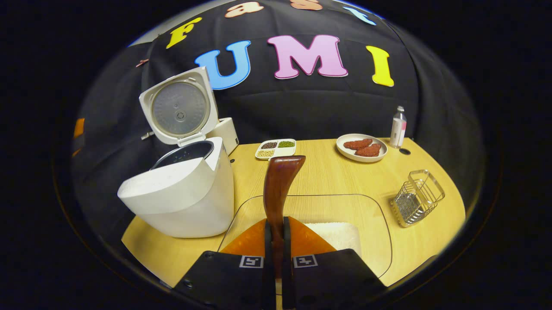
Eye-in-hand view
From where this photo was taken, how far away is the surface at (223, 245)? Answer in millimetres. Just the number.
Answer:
207
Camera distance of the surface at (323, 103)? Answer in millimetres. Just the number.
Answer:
593
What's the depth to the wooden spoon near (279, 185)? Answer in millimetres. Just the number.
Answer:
101
